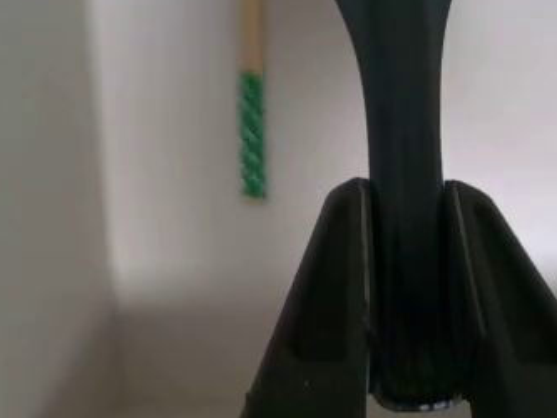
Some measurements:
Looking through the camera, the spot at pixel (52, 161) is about 30.6cm away.
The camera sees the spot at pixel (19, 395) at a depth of 27.6cm.
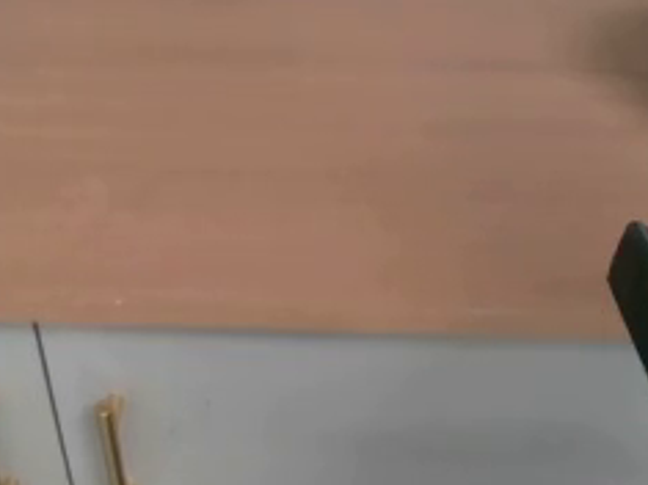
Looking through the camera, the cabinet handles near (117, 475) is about 51.8cm away.
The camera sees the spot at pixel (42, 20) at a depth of 67.9cm.
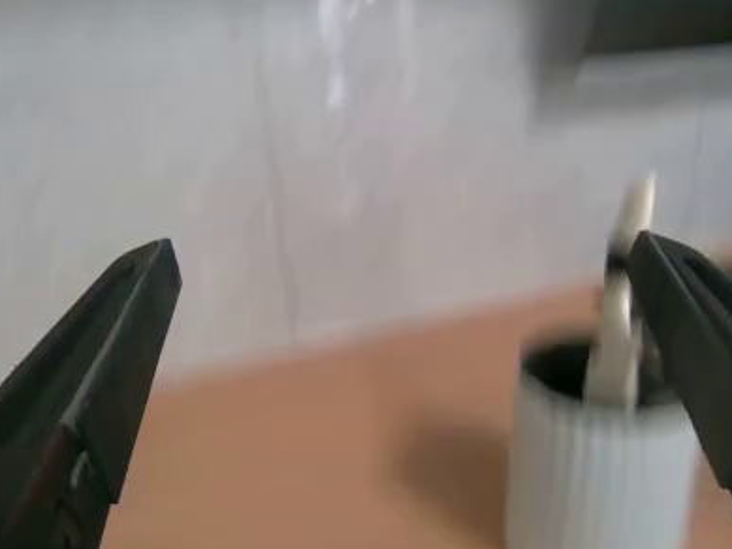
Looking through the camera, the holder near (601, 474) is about 47.4cm away.
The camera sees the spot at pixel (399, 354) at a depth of 88.9cm.
